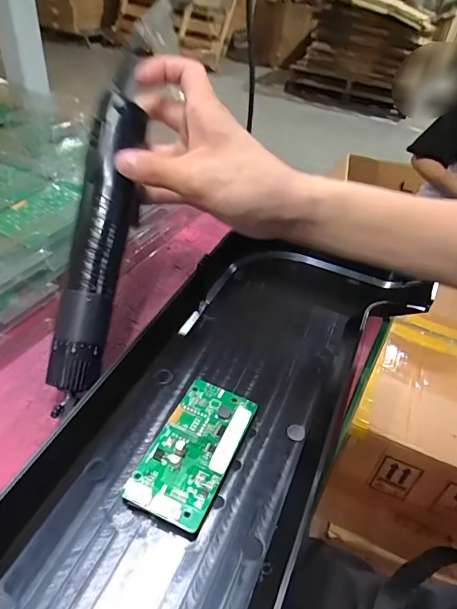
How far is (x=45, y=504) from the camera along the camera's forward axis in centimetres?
24.6

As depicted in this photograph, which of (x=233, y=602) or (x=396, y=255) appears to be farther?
(x=396, y=255)

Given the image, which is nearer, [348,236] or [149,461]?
[149,461]

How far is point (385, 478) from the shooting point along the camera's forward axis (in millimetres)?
631

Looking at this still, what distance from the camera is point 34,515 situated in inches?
9.50

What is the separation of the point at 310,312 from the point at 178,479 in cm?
19.0

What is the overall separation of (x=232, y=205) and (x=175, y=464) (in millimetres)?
160

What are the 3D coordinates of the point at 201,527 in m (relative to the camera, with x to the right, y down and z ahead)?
(-0.015, 0.124, 0.244)

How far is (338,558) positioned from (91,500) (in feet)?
0.875

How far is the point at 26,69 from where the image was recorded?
59.3 cm

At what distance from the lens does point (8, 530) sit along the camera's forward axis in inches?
9.14

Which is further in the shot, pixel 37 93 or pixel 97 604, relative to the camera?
pixel 37 93

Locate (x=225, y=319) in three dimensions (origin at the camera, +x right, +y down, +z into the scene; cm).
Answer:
(-0.2, 1.2, 37.0)

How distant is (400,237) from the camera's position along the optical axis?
0.991ft

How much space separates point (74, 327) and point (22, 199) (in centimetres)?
17.9

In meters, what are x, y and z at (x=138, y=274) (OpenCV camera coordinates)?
(-0.084, -0.028, 0.410)

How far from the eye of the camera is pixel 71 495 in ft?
0.824

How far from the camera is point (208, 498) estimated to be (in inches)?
9.87

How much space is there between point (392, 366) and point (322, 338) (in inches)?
14.84

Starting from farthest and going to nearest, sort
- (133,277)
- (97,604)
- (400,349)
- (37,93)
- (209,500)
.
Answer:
1. (400,349)
2. (37,93)
3. (133,277)
4. (209,500)
5. (97,604)

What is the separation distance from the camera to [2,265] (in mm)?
324

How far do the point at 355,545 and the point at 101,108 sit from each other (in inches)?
30.86

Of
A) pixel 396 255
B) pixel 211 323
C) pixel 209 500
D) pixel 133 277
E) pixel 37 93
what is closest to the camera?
pixel 209 500
